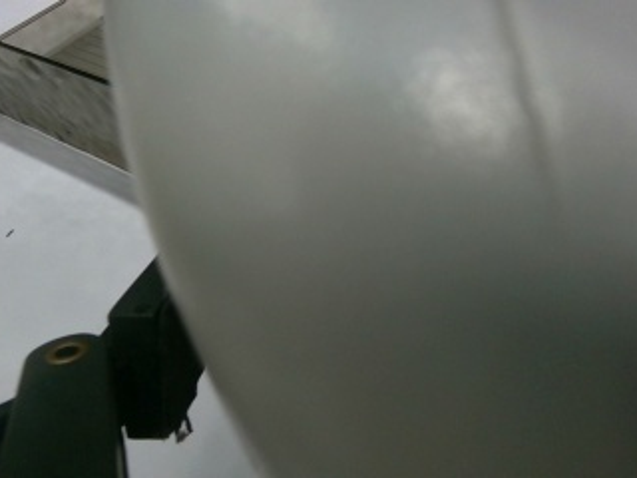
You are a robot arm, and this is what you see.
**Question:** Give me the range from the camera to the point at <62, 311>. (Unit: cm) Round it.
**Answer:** roughly 23 centimetres

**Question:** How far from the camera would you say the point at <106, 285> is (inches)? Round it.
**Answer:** roughly 9 inches

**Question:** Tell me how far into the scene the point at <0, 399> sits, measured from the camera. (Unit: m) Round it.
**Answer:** roughly 0.20 metres

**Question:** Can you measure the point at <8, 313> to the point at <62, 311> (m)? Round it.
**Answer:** roughly 0.03 metres

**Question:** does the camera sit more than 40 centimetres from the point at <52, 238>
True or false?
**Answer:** false

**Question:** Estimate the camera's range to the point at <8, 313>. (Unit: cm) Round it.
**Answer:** roughly 23 centimetres

